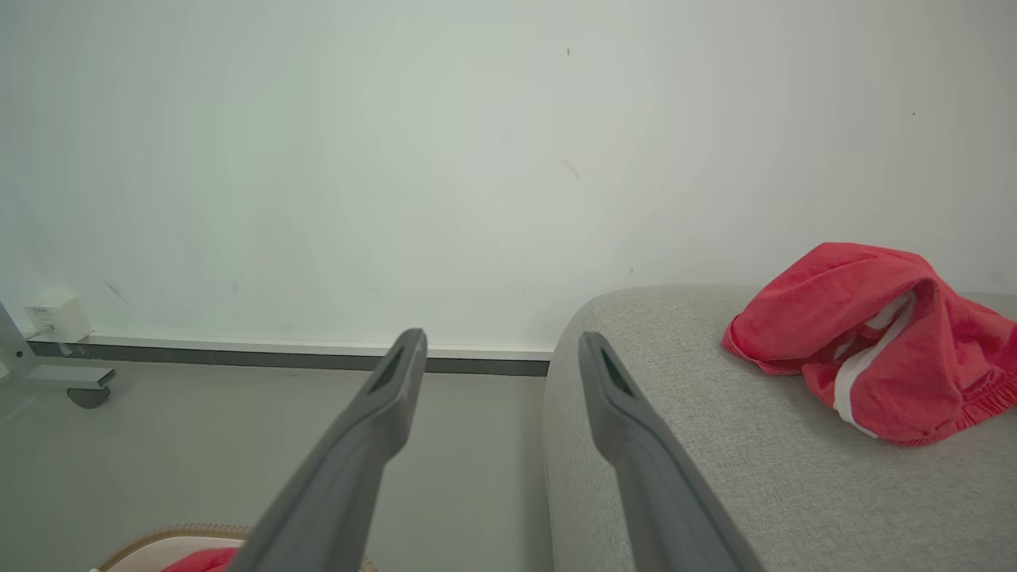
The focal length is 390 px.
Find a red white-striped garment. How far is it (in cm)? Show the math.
Position in the image: (866, 334)
Edges: (841, 416), (931, 267)
Apparent size = √((931 - 841)² + (416 - 267)²) = 174 px
Actual size ≈ 9.7 cm
Distance = focal length × actual size / apparent size = 390 × 9.7 / 174 = 21.7 cm
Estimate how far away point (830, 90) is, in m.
0.554
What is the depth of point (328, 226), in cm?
68.9
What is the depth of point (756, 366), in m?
0.309
